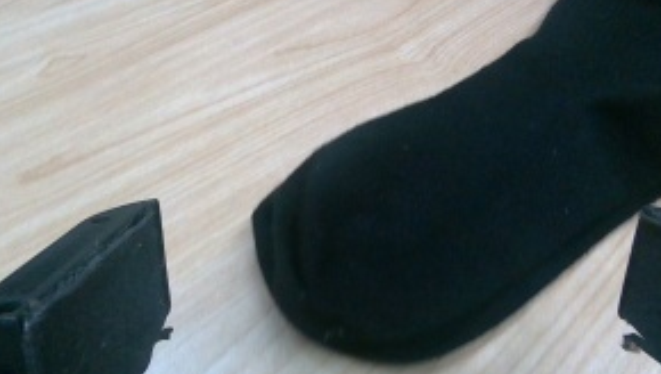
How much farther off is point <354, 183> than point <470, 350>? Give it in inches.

0.9 inches

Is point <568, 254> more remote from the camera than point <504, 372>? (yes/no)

yes

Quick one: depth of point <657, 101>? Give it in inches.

7.4 inches

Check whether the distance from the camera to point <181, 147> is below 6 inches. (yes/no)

no

